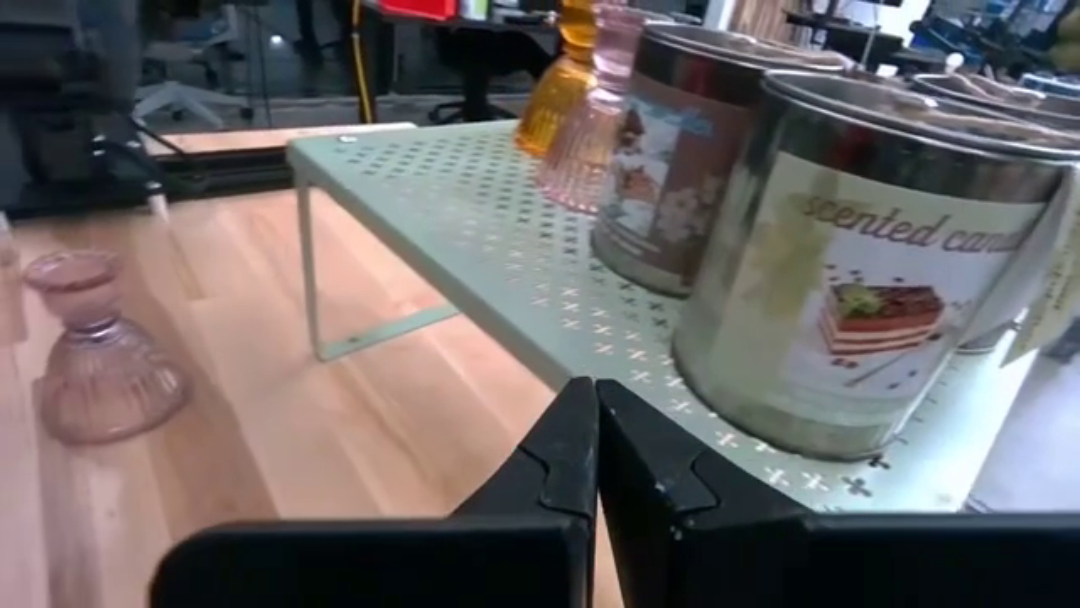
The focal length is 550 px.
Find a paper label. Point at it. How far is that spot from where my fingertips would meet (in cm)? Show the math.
Where the fingertips would meet: pixel (604, 399), depth ≈ 10.9 cm
Paper label: pixel (874, 259), depth ≈ 12.2 cm
Ahead = object depth - fingertip depth = 12.2 - 10.9 = 1.3 cm
Right of the fingertips ≈ 6.2 cm
Down from the fingertips ≈ -2.9 cm
Straight-line distance = √(ahead² + right² + down²) = √(1.3² + 6.2² + (-2.9)²) = 7.0 cm
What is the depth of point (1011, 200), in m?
0.11
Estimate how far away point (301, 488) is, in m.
0.29
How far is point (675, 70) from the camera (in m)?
0.18
